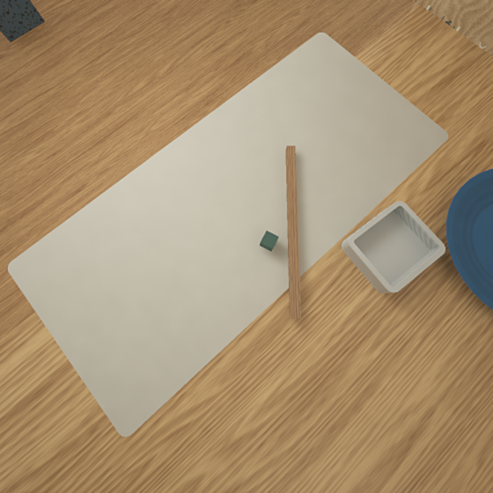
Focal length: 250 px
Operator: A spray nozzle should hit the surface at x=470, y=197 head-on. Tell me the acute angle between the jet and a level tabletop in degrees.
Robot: 73 deg.
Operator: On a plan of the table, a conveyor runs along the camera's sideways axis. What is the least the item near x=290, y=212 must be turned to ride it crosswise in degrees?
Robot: 1 deg.
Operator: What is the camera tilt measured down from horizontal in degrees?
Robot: 77 deg.
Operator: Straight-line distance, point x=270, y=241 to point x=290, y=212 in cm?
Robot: 5.8 cm.
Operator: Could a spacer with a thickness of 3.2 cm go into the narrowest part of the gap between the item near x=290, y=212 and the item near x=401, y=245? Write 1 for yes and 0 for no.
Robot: 1
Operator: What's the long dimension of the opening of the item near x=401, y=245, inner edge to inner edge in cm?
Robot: 9.4 cm.
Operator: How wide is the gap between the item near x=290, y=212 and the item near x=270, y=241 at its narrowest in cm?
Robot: 1.6 cm.
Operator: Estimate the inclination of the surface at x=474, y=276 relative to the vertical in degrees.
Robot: 73 deg.
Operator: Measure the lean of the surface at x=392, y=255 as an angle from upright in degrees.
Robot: 90 deg.
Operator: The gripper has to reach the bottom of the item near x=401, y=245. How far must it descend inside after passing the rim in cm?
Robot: 2.1 cm.
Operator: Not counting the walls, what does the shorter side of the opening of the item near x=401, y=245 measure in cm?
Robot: 8.3 cm.
